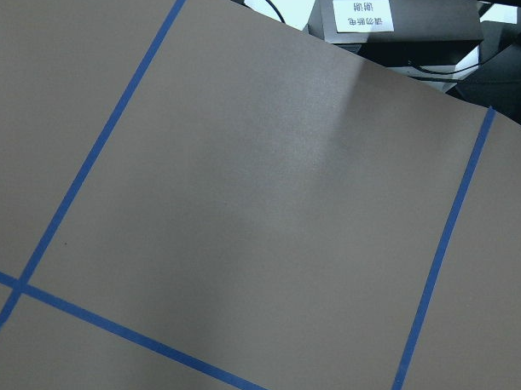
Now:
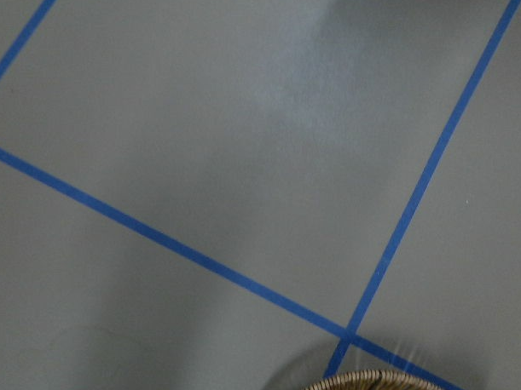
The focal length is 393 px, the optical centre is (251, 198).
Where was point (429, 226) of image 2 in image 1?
[438, 331]
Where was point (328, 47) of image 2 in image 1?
[333, 178]
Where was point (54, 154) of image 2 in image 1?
[105, 298]
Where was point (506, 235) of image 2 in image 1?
[506, 332]
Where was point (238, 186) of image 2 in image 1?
[267, 312]
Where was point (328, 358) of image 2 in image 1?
out of view
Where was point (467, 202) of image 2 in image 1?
[468, 305]
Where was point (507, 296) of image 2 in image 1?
[514, 388]
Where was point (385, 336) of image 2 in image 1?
out of view
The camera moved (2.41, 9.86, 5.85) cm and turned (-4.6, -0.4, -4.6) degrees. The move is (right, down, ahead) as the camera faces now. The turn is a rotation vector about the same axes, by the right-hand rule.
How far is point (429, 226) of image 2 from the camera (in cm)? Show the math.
In image 1: (438, 331)
Lens distortion: small
Without the rotation = (438, 331) rotated by (4.6, 0.4, 4.6) degrees = (427, 311)
Shift in y = 311 - 226 = 85 px
Pixels from centre = 311 - 198 = 113 px
Depth = (focal length × move down - pixels from centre × move ahead) / shift = (393 × 9.86 - 113 × 5.85) / 85 = (3874.98 - 661.05) / 85 = 3213.93 / 85 = 37.8 cm
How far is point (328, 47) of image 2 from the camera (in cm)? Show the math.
In image 1: (333, 178)
Lens distortion: small
Without the rotation = (333, 178) rotated by (4.6, 0.4, 4.6) degrees = (339, 153)
Shift in y = 153 - 47 = 106 px
Pixels from centre = 153 - 198 = -45 px
Depth = (focal length × move down - pixels from centre × move ahead) / shift = (393 × 9.86 - (-45) × 5.85) / 106 = (3874.98 - (-263.25)) / 106 = 4138.23 / 106 = 39.0 cm
